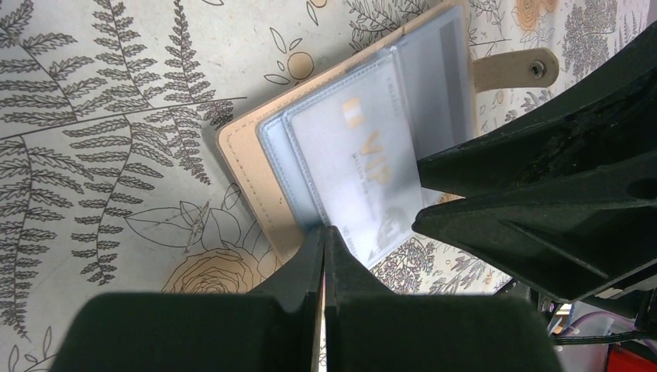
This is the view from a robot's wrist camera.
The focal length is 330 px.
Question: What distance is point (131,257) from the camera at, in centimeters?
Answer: 10.9 centimeters.

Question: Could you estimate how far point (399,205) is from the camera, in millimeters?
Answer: 171 millimeters.

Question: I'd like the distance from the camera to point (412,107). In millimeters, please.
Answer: 167 millimeters.

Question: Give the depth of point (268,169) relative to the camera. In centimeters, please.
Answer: 12.8 centimeters.

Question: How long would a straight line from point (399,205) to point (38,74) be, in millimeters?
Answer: 146 millimeters.

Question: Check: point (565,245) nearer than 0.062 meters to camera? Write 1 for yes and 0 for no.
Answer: 0

